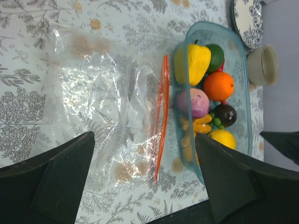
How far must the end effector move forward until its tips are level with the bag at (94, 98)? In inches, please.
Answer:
5.6 inches
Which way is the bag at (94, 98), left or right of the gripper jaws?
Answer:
Left
